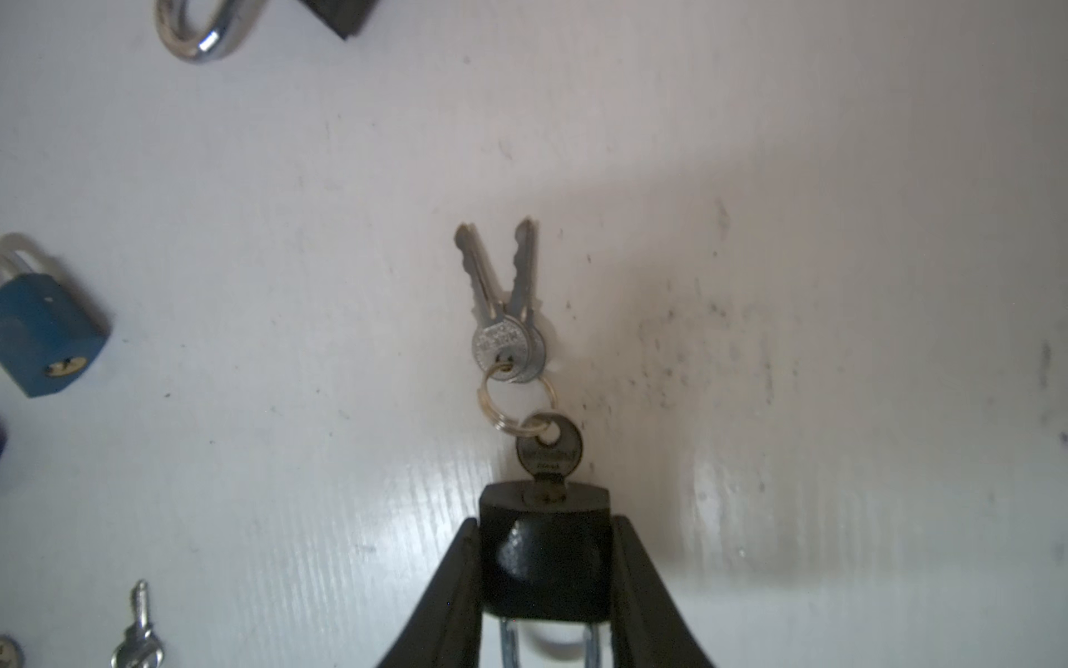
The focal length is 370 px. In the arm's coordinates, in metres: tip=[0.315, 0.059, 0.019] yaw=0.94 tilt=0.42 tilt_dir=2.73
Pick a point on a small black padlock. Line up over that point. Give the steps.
Small black padlock: pixel (543, 564)
Going straight down, the gripper lands at: (543, 538)
Gap right in the image ≈ 0.000 m
Gap up in the image ≈ -0.002 m
Image right, in the arm's axes = (cos(yaw), sin(yaw)) = (cos(0.94), sin(0.94)) = (0.590, 0.808)
Image up, in the arm's axes = (-sin(yaw), cos(yaw)) = (-0.808, 0.590)
Move = gap right * image right + gap up * image up = 0.000 * (0.590, 0.808) + (-0.002) * (-0.808, 0.590) = (0.002, -0.001) m
New position = tip + move = (0.315, 0.059) + (0.002, -0.001) = (0.317, 0.058) m
Distance to move = sqrt(0.002^2 + (-0.001)^2) = 0.002 m
Already lined up (within 0.02 m)? 0.002 < 0.02, so yes
